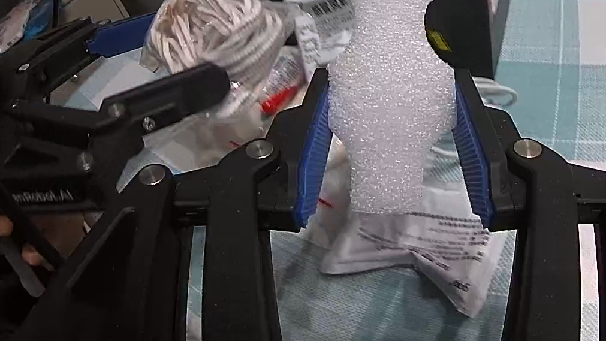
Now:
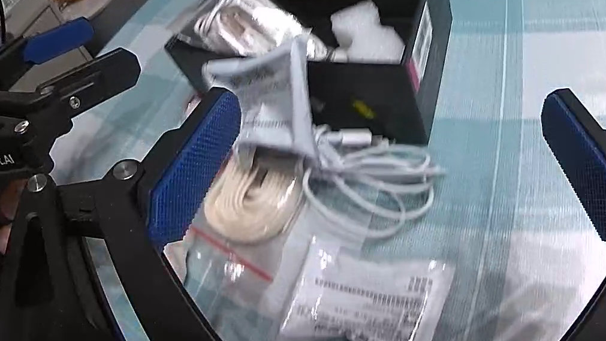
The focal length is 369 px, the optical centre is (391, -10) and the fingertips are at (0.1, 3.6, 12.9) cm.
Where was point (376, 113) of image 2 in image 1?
[450, 46]
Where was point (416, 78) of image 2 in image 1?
[490, 7]
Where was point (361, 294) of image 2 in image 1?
[425, 218]
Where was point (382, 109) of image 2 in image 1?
[455, 42]
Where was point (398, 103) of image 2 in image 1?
[471, 33]
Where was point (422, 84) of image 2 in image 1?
[494, 17]
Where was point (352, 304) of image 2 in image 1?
[415, 228]
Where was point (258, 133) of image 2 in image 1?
[336, 55]
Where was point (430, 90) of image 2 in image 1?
[498, 30]
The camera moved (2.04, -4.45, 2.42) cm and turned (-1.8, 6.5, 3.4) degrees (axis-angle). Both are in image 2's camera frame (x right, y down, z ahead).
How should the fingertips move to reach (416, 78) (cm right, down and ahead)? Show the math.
Match in image 1: (490, 7)
Lens distortion: small
With the camera's turn undone = (490, 7) rotated by (1.8, -6.5, -3.4) degrees = (447, -9)
Parallax in y = -9 − 78 = -87 px
Pixels from centre = -9 − (-10) = 1 px
Depth = (focal length × move down − pixels from centre × move ahead) ÷ parallax = (369 × (-4.45) − 1 × 2.42) ÷ (-87) = (-1642.05 − 2.42) ÷ (-87) = -1644.47 ÷ (-87) = 18.9 cm
Right of the camera = (x − centre x) × depth ÷ focal length = (416 − 391) × 18.9 ÷ 369 = 1.3 cm
Down from the camera = (y − centre y) × depth ÷ focal length = (78 − (-10)) × 18.9 ÷ 369 = 4.5 cm
Offset = (right, down, depth) − fingertips = (1.3, 4.5, 18.9) − (0.1, 3.6, 12.9) = (1.2, 0.9, 6.0) cm
If I closed now, would that point be between the fingertips? no
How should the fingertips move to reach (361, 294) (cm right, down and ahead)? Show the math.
Match in image 1: (425, 218)
Lens distortion: too large to triangulate
Depth by eye ≈ 13.6 cm
Right of the camera ≈ -1.5 cm
Down from the camera ≈ 15.1 cm
Offset = (right, down, depth) − fingertips = (-1.5, 15.1, 13.6) − (0.1, 3.6, 12.9) = (-1.6, 11.5, 0.7) cm
If I closed now, would that point be between the fingertips? no
